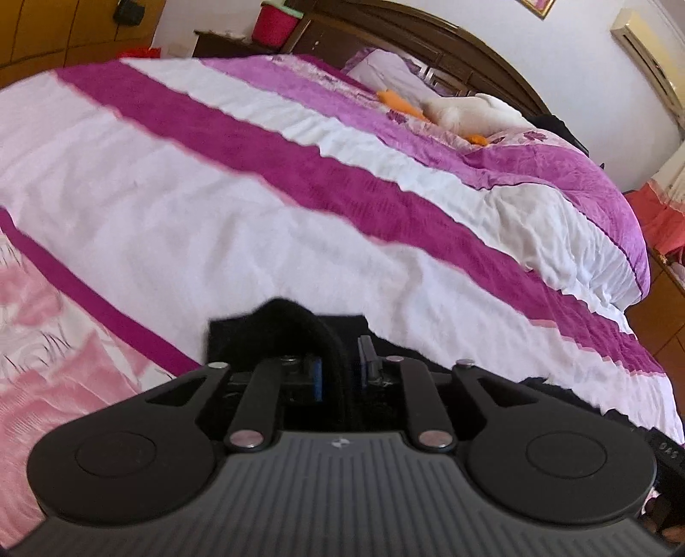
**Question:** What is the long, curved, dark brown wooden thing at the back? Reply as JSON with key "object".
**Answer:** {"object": "headboard"}

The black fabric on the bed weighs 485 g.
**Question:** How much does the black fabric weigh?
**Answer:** 485 g

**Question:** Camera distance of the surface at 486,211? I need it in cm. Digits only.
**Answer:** 56.6

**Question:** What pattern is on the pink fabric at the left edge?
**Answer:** It has a pink floral pattern on a pale background.

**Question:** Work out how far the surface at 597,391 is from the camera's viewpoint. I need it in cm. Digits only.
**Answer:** 29.7

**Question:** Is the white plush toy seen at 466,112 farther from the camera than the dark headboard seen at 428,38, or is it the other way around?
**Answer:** dark headboard

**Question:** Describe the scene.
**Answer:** A bedroom is seen from a low, tilted angle, with a large bed covered in white, purple and pink bedding. A black gripper fills the bottom of the view, with black fabric just beyond it. Wooden furniture and pale walls are visible in the background.

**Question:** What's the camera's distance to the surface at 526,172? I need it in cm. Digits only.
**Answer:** 88.2

